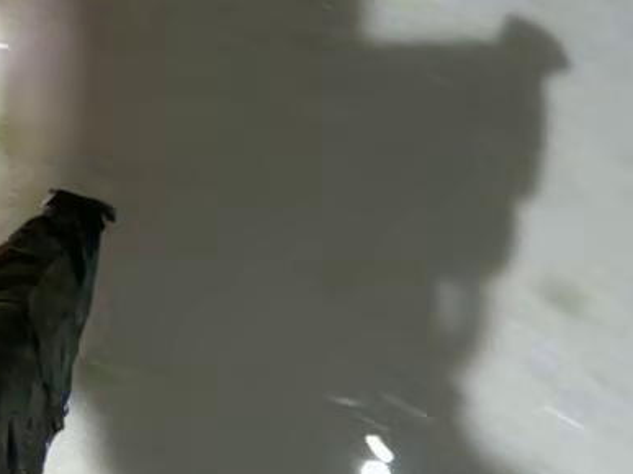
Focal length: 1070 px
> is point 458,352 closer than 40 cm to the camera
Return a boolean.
true
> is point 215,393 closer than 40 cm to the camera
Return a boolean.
true
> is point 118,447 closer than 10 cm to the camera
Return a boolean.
false
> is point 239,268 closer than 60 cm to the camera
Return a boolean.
true
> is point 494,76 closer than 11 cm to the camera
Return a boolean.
false
